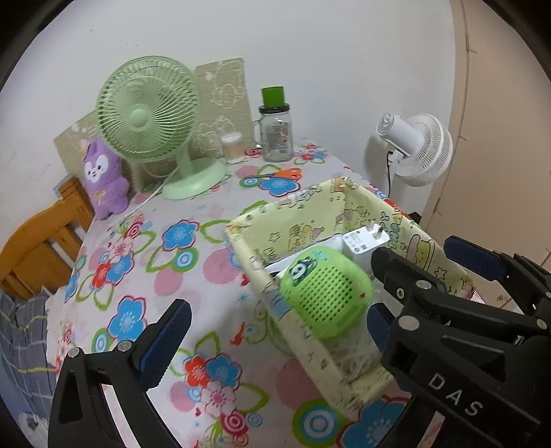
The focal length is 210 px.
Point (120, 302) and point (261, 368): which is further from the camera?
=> point (120, 302)
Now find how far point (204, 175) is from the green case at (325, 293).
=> about 39.8cm
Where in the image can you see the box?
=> (293, 214)
